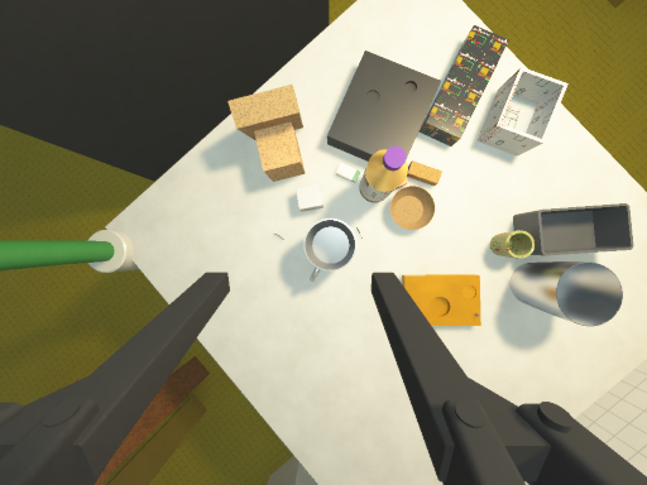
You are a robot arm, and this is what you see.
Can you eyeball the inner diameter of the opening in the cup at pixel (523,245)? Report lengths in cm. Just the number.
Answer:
4.1
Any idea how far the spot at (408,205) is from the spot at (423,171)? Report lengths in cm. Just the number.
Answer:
7.1
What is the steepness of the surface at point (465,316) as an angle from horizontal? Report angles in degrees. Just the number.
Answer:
0
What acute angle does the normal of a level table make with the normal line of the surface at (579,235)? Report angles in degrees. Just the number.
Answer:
0
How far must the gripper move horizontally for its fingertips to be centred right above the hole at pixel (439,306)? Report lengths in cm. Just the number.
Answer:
24.0
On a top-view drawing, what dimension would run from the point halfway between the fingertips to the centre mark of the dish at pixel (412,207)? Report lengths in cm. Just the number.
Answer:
19.0
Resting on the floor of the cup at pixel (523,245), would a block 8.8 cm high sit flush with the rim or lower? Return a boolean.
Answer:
false
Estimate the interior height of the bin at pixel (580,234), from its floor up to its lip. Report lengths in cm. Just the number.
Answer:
5.7
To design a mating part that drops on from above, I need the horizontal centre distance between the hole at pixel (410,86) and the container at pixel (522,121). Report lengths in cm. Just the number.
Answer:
21.1
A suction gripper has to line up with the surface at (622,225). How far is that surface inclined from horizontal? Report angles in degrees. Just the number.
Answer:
89
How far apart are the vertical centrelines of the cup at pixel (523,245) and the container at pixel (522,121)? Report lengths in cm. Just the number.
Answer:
24.7
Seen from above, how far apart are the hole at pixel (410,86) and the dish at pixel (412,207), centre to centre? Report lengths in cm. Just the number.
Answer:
22.8
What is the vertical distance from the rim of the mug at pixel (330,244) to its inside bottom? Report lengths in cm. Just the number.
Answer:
7.9
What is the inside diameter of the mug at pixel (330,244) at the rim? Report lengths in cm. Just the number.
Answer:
8.6
